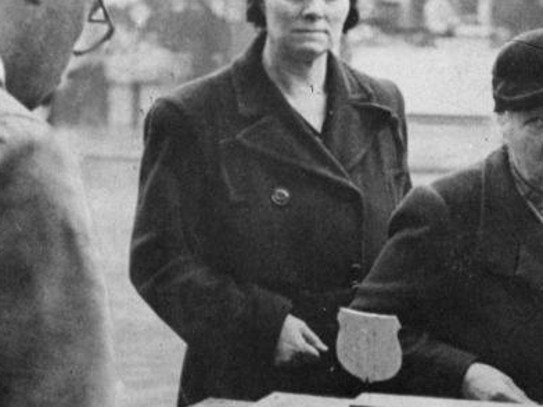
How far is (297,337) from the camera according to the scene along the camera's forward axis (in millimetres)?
2897

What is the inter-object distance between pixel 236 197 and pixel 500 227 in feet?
1.79

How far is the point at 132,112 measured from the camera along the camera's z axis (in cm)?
297

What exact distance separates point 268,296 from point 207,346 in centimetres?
19

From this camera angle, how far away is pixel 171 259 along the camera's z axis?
2955 millimetres

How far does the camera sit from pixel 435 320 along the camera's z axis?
9.27ft

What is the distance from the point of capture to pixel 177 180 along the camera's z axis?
2.93 m

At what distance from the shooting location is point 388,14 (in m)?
2.77

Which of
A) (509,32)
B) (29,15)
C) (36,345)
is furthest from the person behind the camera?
(509,32)

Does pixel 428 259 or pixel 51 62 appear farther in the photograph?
pixel 428 259

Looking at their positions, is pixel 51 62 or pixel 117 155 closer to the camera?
pixel 51 62

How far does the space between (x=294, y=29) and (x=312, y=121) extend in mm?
189

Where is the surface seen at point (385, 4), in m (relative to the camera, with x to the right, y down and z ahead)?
(0.23, -0.39, 2.77)

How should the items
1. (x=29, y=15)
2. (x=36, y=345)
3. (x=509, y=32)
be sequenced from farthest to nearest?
1. (x=509, y=32)
2. (x=29, y=15)
3. (x=36, y=345)

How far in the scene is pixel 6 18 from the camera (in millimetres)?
1814

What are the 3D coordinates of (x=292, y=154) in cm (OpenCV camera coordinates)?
(4, -10, 289)

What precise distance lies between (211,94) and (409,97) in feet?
1.35

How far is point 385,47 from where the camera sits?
280 centimetres

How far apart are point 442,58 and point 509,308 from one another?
0.51m

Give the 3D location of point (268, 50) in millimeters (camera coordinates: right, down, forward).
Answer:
(-6, -314, 2898)

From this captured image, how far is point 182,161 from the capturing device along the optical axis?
2.94 metres

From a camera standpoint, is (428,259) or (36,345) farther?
(428,259)

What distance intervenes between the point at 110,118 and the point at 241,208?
1.15 ft
